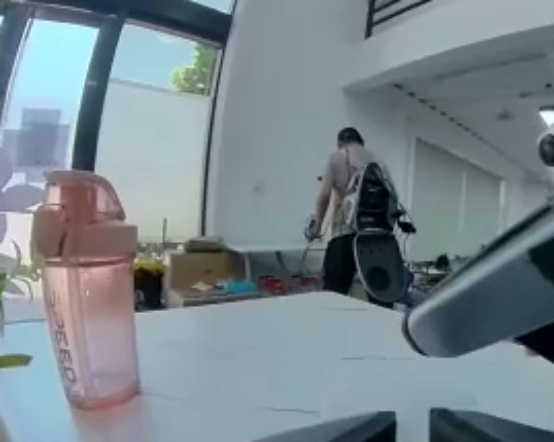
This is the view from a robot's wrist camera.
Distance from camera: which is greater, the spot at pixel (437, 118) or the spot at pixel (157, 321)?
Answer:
Depth comparison of the spot at pixel (437, 118) and the spot at pixel (157, 321): the farther is the spot at pixel (437, 118).
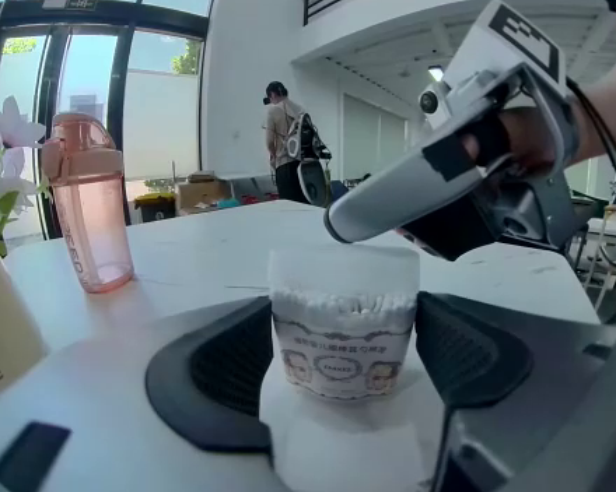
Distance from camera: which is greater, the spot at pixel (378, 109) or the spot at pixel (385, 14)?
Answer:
Depth comparison of the spot at pixel (378, 109) and the spot at pixel (385, 14): the farther is the spot at pixel (378, 109).
